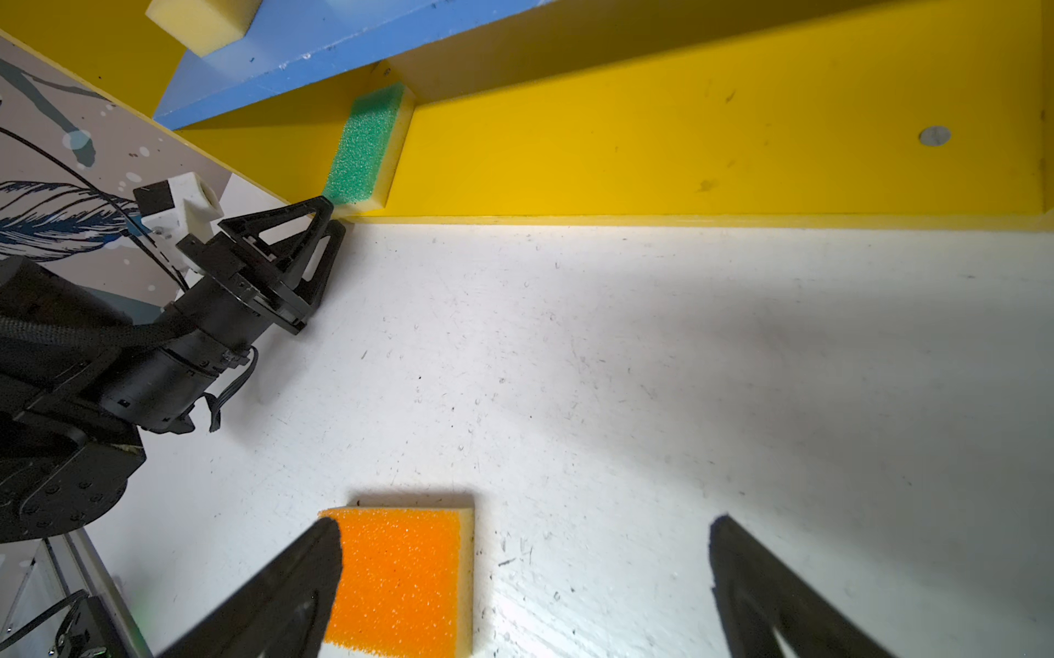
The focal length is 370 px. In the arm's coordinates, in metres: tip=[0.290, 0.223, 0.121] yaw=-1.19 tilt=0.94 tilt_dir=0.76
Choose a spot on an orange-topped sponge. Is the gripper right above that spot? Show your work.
Orange-topped sponge: pixel (401, 613)
Where the gripper would land: (622, 508)
Gap right in the image ~ -0.125 m
Gap up in the image ~ -0.050 m
Image right, in the arm's axes = (cos(yaw), sin(yaw)) = (cos(-1.19), sin(-1.19)) = (0.372, -0.928)
Image up, in the arm's axes = (-sin(yaw), cos(yaw)) = (0.928, 0.372)
Move = gap right * image right + gap up * image up = -0.125 * (0.372, -0.928) + (-0.050) * (0.928, 0.372) = (-0.093, 0.097) m
Target = tip + move = (0.290, 0.223) + (-0.093, 0.097) = (0.197, 0.320) m
Length of the move = sqrt((-0.093)**2 + 0.097**2) = 0.134 m
Lined up (within 0.02 m)? 0.134 >= 0.02, so no
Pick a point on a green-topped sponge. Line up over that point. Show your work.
Green-topped sponge: pixel (382, 111)
Where the gripper would land: (622, 508)
Gap right in the image ~ -0.180 m
Gap up in the image ~ 0.312 m
Image right, in the arm's axes = (cos(yaw), sin(yaw)) = (cos(-1.19), sin(-1.19)) = (0.372, -0.928)
Image up, in the arm's axes = (-sin(yaw), cos(yaw)) = (0.928, 0.372)
Move = gap right * image right + gap up * image up = -0.180 * (0.372, -0.928) + 0.312 * (0.928, 0.372) = (0.223, 0.283) m
Target = tip + move = (0.290, 0.223) + (0.223, 0.283) = (0.513, 0.506) m
Length of the move = sqrt(0.223**2 + 0.283**2) = 0.360 m
Lined up before moving (within 0.02 m)? 0.360 >= 0.02, so no
